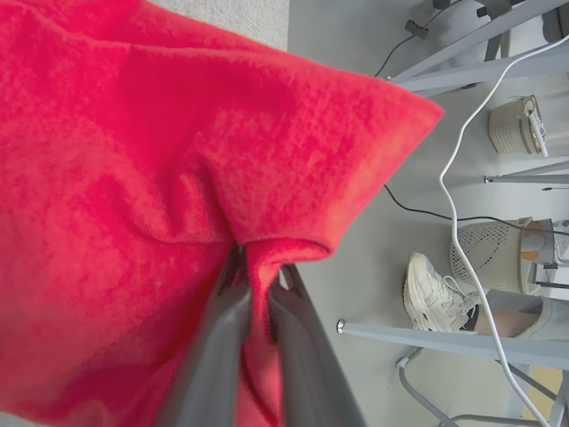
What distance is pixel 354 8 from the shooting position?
3.536 feet

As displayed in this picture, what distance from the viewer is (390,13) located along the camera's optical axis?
1.23 meters

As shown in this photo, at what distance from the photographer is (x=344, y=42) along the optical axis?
3.352 feet

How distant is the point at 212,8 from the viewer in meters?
0.19

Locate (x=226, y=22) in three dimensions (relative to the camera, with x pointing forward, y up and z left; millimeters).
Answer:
(195, 120, 36)

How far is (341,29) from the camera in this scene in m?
1.02

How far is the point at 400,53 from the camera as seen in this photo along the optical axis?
1.26m

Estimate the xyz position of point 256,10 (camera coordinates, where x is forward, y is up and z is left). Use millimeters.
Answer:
(219, 141, 19)

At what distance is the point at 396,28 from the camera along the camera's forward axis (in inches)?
49.50

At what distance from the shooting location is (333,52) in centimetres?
98.0

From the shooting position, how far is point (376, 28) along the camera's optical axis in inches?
45.71
